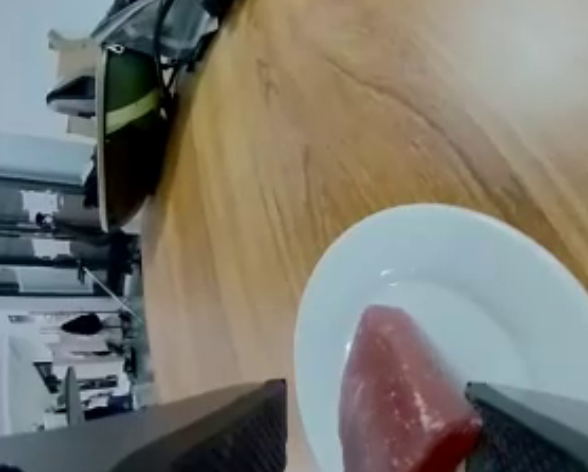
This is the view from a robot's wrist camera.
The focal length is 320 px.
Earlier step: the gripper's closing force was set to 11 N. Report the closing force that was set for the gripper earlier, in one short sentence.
The gripper's closing force was set to 11 N.
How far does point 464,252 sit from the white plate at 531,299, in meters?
0.027m
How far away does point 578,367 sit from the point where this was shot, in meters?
0.061m
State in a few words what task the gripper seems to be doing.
Picking up or placing a reddish object
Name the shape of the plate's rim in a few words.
Round, like a circle
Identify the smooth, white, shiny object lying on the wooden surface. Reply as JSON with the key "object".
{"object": "plate"}
